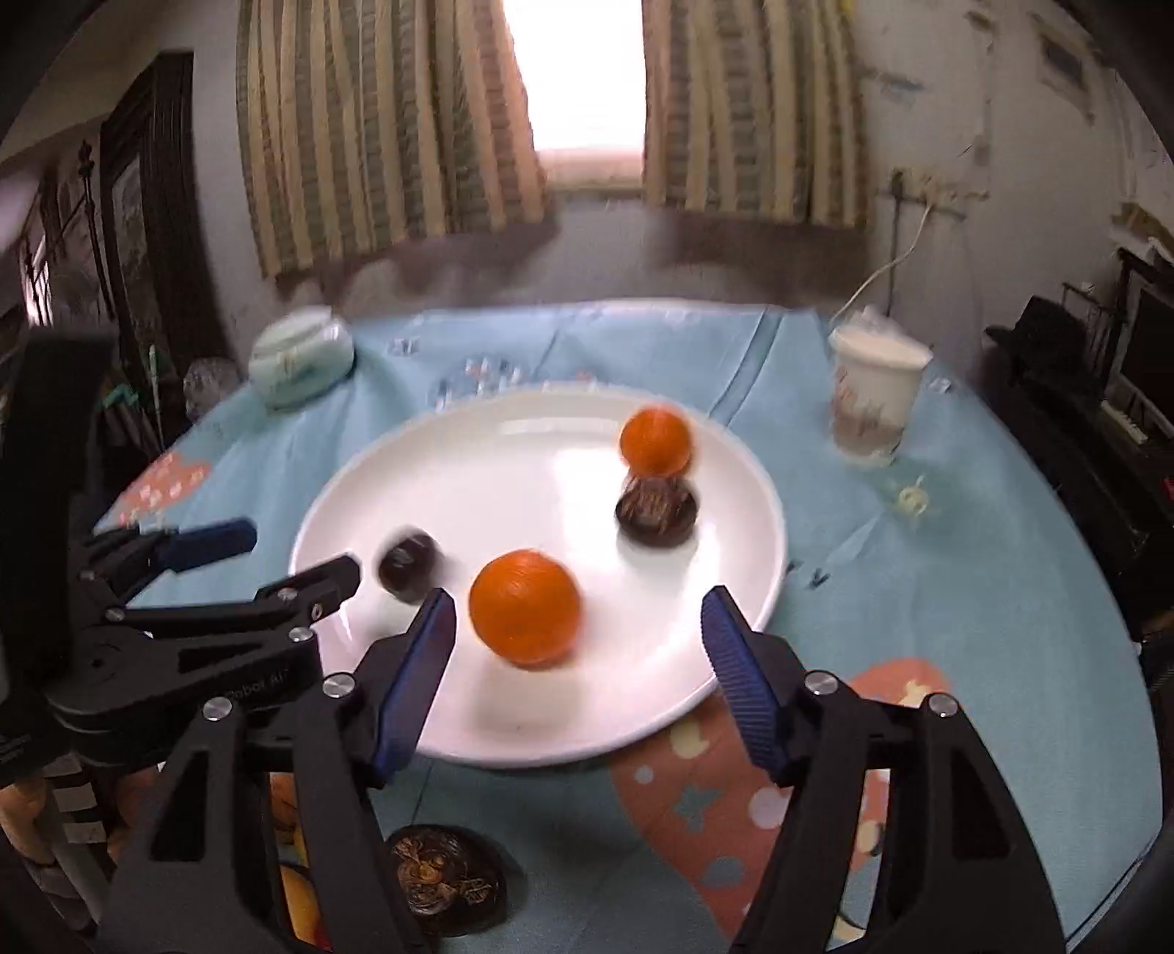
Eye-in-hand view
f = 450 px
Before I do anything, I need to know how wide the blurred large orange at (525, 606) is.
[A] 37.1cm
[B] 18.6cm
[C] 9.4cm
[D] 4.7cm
[D] 4.7cm
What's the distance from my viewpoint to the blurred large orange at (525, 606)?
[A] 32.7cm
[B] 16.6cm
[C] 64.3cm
[B] 16.6cm
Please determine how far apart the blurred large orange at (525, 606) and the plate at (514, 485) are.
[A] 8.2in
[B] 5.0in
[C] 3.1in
[B] 5.0in
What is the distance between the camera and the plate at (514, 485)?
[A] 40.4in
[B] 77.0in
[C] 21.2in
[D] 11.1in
[D] 11.1in
